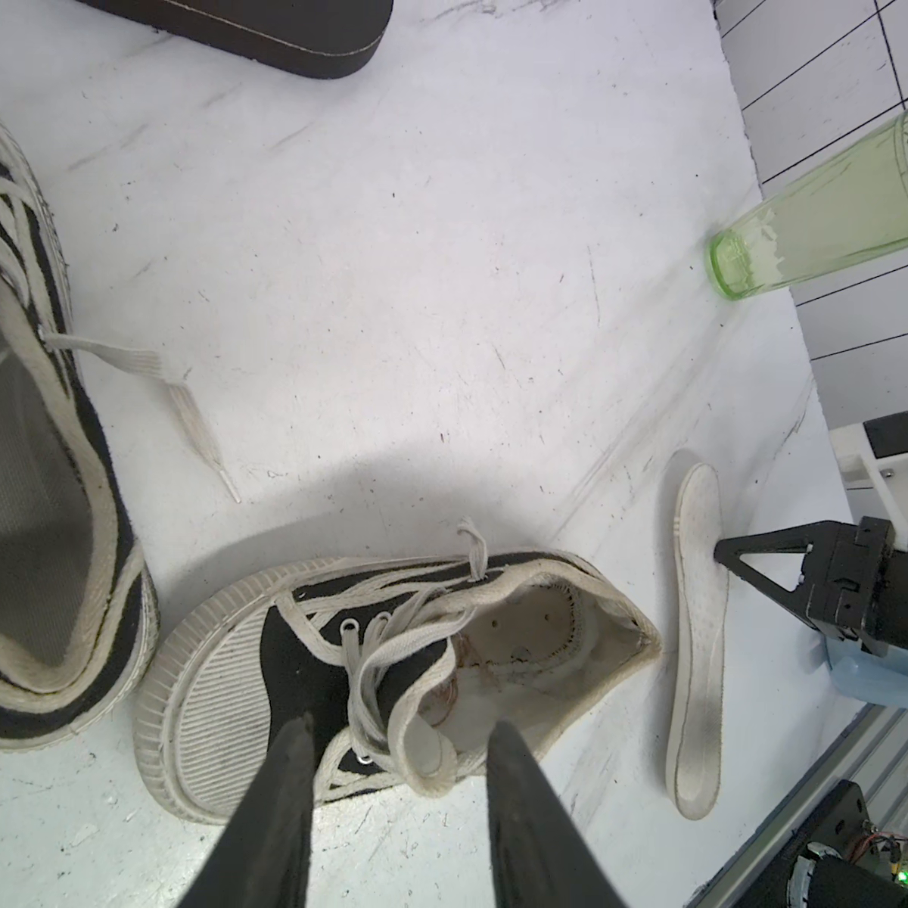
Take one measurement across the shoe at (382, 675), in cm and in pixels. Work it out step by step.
True size ~ 23.1 cm
Opposite edges: (134, 734), (641, 614)
Apparent size = sqrt((641 - 134)**2 + (734 - 614)**2) = 521 px
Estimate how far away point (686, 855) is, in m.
0.355
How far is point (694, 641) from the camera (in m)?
0.370
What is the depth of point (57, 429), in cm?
15.0
